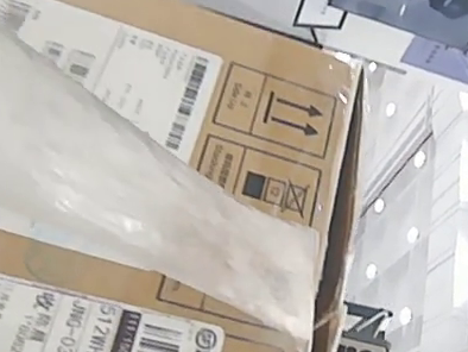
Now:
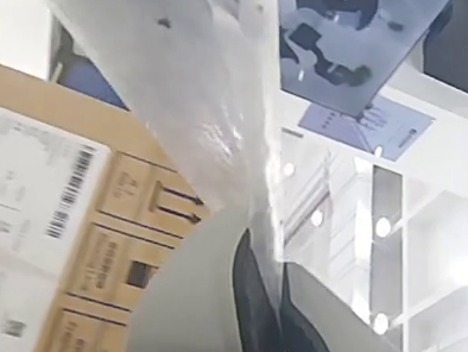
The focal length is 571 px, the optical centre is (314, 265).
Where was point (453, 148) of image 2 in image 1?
out of view
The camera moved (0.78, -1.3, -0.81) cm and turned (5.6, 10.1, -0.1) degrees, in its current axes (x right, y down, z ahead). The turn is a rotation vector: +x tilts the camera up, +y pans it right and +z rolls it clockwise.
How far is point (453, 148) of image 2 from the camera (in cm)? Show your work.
Match in image 1: out of view, so can't triangulate
Depth by eye ≈ 405.2 cm
